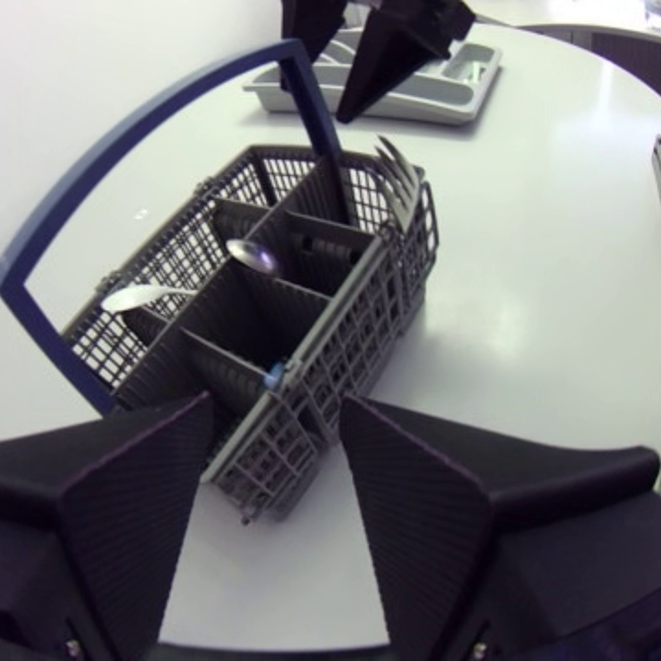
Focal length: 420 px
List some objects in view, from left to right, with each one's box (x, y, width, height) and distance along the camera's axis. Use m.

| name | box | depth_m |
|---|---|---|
| gray cutlery basket | [62, 147, 375, 376] | 0.291 |
| metal spoon | [101, 285, 95, 29] | 0.250 |
| metal spoon | [226, 239, 55, 38] | 0.240 |

